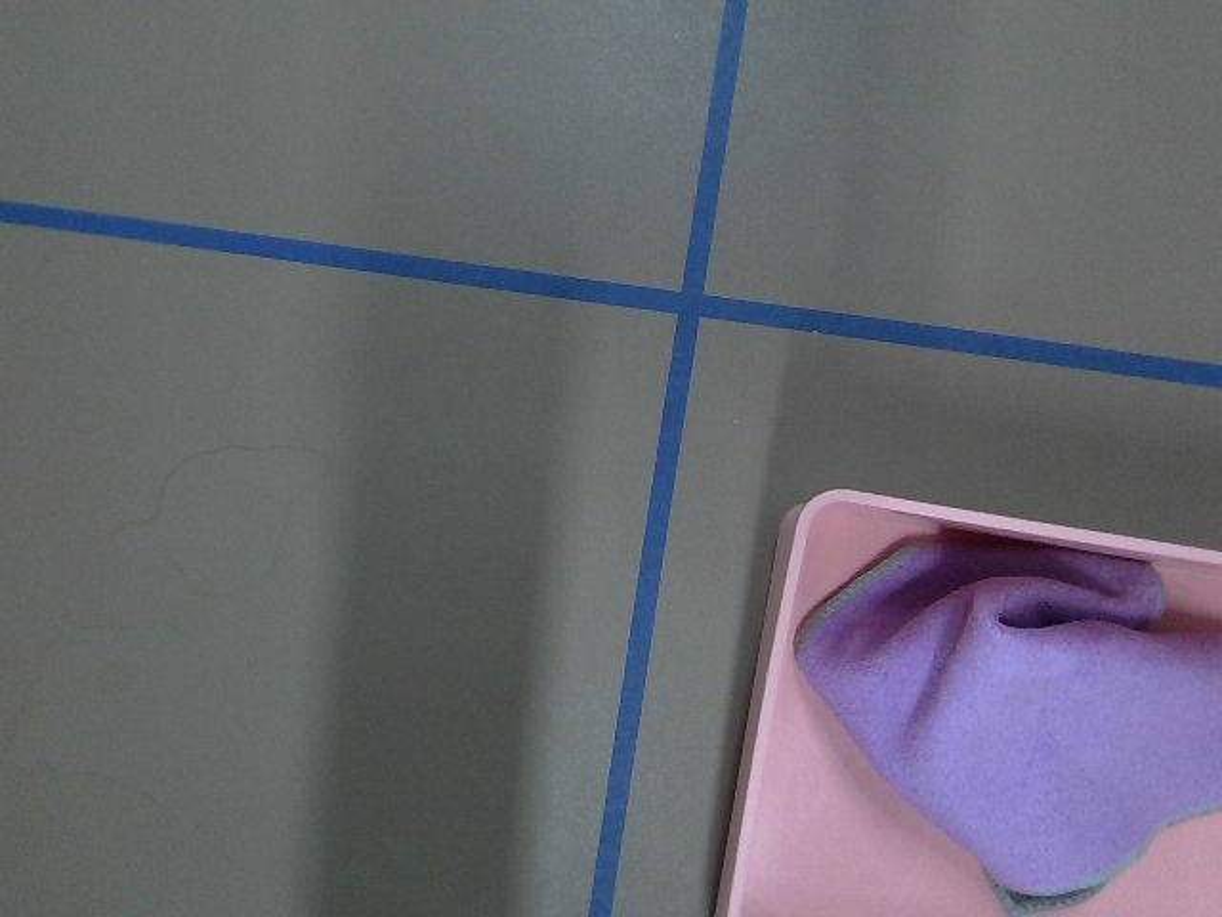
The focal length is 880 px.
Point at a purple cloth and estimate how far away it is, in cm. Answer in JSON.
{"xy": [995, 673], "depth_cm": 31.7}
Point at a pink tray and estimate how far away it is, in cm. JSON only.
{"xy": [825, 841], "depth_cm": 38.9}
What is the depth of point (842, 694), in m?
0.358
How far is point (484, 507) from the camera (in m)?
0.399
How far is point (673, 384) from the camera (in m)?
0.395
